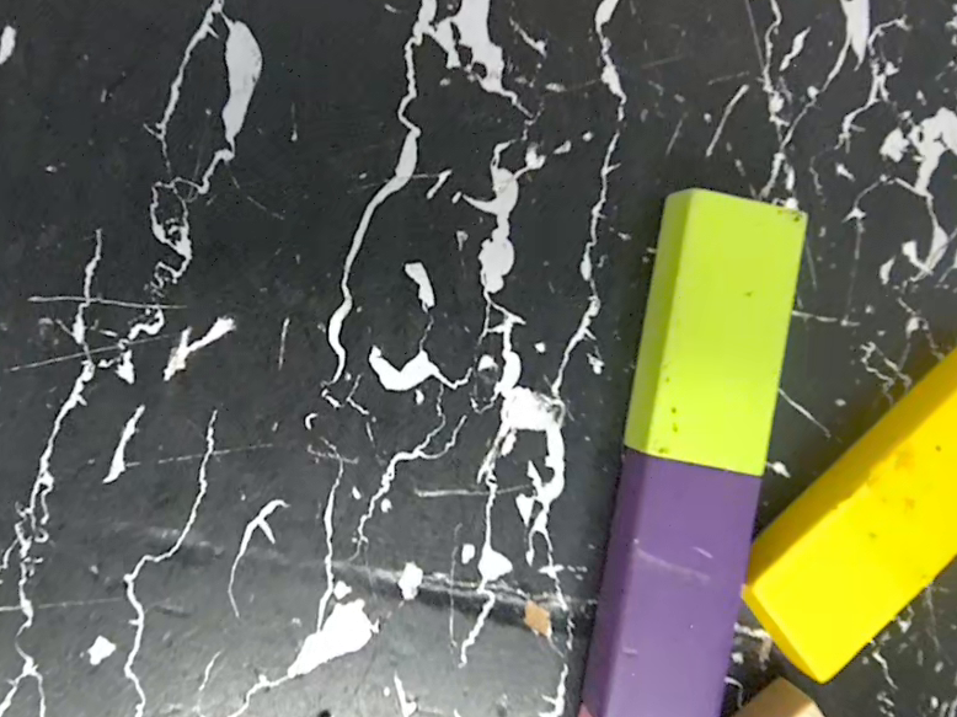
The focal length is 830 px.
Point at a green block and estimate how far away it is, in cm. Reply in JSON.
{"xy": [732, 244], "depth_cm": 19.6}
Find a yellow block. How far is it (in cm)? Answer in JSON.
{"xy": [864, 540], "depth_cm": 20.0}
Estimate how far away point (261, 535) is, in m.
0.200
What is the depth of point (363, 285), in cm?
20.2
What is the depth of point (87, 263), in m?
0.196
